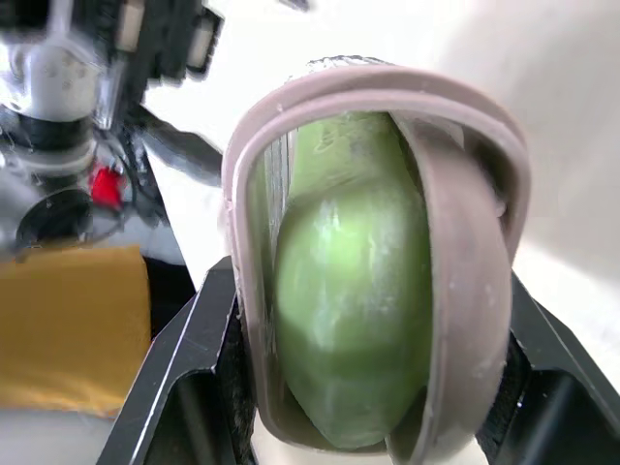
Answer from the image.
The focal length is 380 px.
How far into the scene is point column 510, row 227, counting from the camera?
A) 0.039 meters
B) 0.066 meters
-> B
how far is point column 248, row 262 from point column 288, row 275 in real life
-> 0.007 meters
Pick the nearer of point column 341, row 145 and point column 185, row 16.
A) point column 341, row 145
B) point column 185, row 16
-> A
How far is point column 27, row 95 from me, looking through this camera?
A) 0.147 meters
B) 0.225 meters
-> B
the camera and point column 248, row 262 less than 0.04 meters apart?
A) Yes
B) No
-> B
